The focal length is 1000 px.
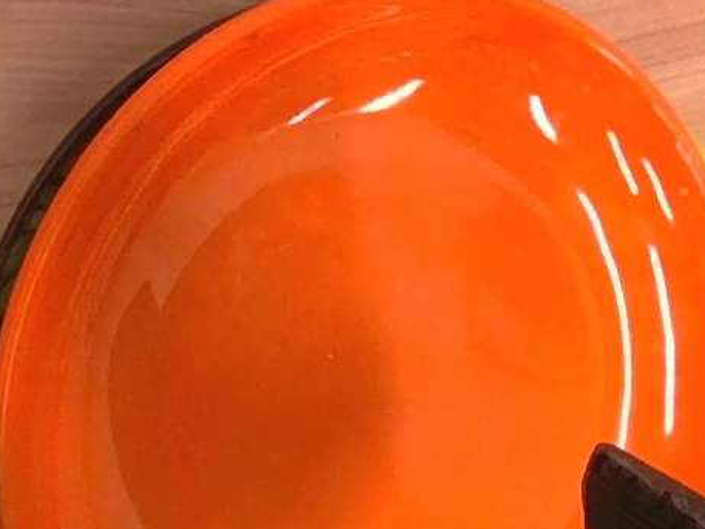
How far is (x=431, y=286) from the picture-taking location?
0.627ft

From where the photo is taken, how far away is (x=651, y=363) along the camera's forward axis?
205 millimetres

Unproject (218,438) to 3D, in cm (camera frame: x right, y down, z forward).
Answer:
(-2.4, 3.1, 17.6)

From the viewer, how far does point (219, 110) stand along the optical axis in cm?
16.7

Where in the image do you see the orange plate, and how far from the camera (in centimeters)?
[358,401], 18.7 centimeters

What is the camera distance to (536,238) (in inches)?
7.77

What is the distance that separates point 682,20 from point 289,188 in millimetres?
106

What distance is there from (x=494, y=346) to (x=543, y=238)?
23 mm

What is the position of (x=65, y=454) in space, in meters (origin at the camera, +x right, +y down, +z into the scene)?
(-0.046, 0.031, 0.157)

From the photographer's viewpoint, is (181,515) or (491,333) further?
(491,333)

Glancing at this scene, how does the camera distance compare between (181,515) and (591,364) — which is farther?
(591,364)

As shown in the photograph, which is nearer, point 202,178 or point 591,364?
point 202,178

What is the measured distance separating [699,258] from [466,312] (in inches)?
1.83

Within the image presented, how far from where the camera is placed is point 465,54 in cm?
18.2

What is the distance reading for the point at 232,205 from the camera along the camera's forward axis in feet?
0.573

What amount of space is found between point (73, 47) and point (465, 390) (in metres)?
0.097

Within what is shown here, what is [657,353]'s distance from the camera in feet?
0.671

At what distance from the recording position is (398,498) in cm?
19.1
